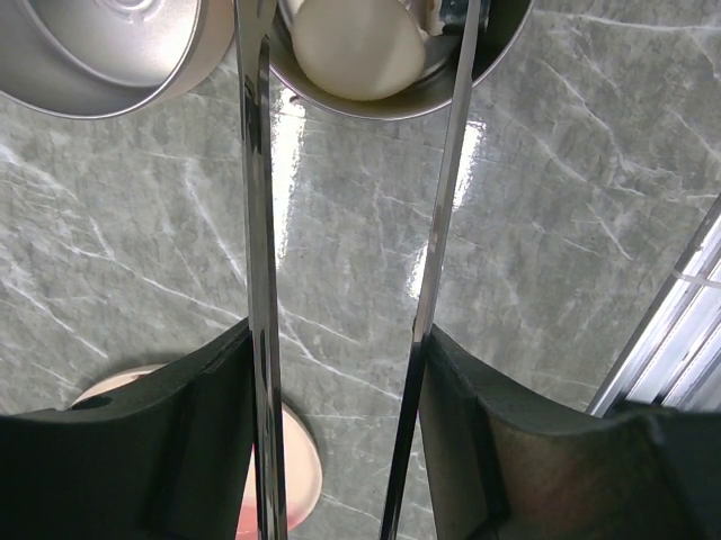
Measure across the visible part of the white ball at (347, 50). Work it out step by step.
Actual size ≈ 5.8 cm
Endpoints: (294, 50), (424, 50)
Size in pixels = 424 − 294 = 130 px
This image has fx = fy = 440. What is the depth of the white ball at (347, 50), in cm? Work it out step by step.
Distance = focal length × actual size / size in pixels = 440 × 5.8 / 130 = 19.6 cm
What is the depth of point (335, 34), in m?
0.18
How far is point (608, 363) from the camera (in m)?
0.32
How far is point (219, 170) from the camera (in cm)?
25.5
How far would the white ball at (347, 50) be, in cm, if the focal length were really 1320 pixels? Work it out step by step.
Distance = focal length × actual size / size in pixels = 1320 × 5.8 / 130 = 58.9 cm
